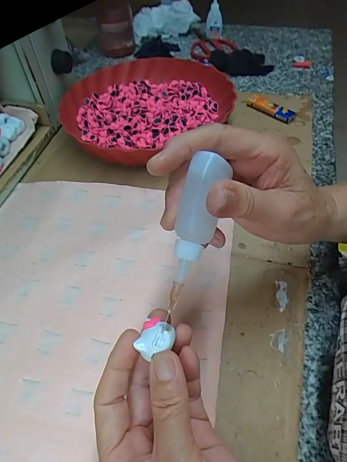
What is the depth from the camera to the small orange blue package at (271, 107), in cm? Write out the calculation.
Edges: (248, 98), (293, 119)
True size parallel to the image plane ≈ 7.7 cm
Size in pixels = √((293 - 248)² + (119 - 98)²) = 50 px
Focal length ≈ 320 px
Distance from the camera = focal length × true size / size in pixels = 320 × 7.7 / 50 = 49.3 cm
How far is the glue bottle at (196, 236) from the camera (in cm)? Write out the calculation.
Edges: (216, 153), (167, 313)
True size parallel to the image plane ≈ 9.7 cm
Size in pixels = √((216 - 167)² + (313 - 153)²) = 167 px
Distance from the camera = focal length × true size / size in pixels = 320 × 9.7 / 167 = 18.6 cm
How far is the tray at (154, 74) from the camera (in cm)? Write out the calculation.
Edges: (78, 144), (216, 68)
True size parallel to the image plane ≈ 23.6 cm
Size in pixels = √((216 - 78)² + (144 - 68)²) = 158 px
Distance from the camera = focal length × true size / size in pixels = 320 × 23.6 / 158 = 47.8 cm
